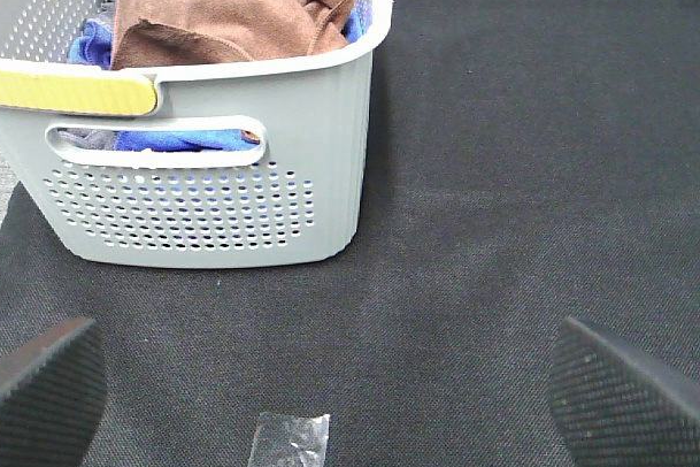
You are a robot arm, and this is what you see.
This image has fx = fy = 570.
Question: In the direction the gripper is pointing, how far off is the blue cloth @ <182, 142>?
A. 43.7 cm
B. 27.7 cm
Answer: B

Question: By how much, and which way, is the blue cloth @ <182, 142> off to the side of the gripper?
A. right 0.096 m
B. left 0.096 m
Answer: B

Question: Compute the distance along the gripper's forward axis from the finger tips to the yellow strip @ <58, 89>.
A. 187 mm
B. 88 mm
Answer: A

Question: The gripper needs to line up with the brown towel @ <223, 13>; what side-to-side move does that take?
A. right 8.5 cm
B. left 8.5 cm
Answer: B

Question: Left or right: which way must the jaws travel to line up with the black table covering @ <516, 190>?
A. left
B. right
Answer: B

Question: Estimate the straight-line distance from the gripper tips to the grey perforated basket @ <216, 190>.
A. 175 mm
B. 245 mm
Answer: B

